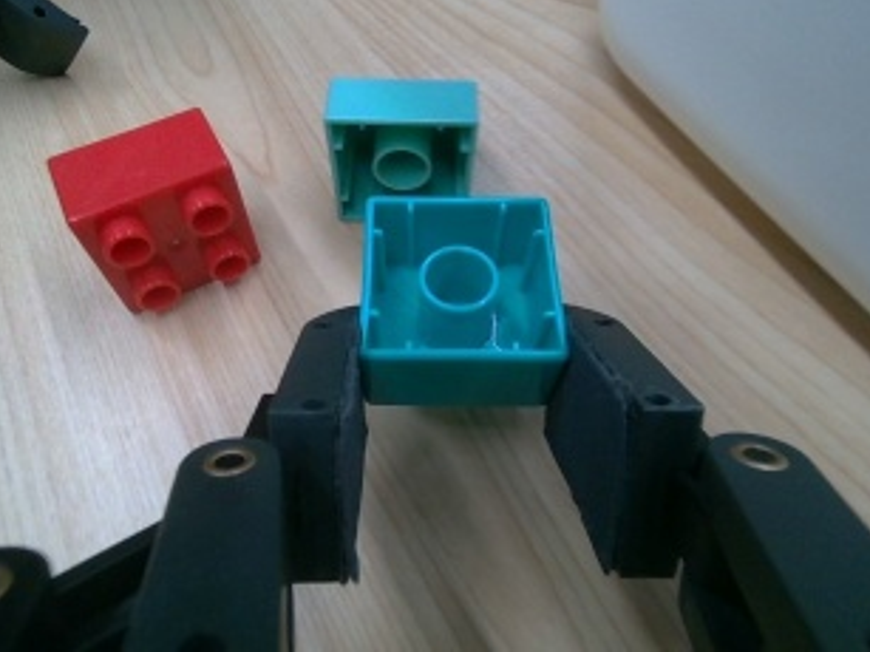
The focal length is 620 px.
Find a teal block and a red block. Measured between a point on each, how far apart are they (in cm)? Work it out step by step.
Teal block: pixel (463, 318), depth: about 9.0 cm
Red block: pixel (143, 182), depth: about 11.5 cm
Gap across the image: about 6.3 cm
Depth gap = 11.5 - 9.0 = 2.5 cm
Total distance = sqrt(gap across the image^2 + depth gap^2) = sqrt(6.3^2 + 2.5^2) = 6.8 cm
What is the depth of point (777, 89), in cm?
12.2
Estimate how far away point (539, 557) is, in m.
0.109
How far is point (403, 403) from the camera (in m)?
0.094
